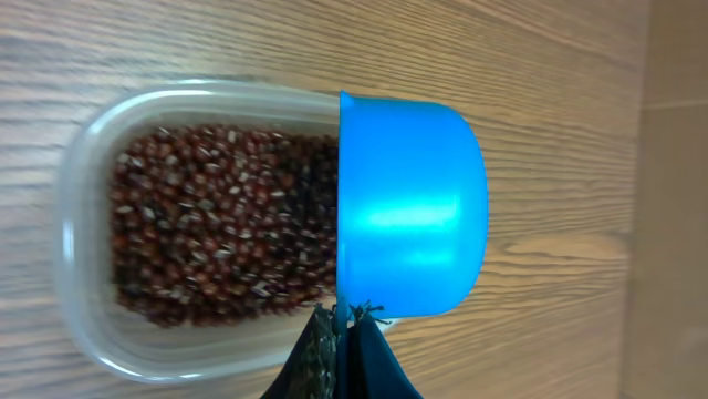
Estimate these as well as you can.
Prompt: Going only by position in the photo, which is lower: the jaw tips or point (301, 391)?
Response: In the photo, point (301, 391) appears lower than the jaw tips.

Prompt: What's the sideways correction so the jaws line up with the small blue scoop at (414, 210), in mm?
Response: 17 mm to the right.

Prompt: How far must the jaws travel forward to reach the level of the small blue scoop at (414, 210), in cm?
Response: 1.5 cm from the fingertips.

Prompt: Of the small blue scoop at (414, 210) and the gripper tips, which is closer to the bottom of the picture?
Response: The gripper tips are closer to the bottom edge than the small blue scoop at (414, 210).

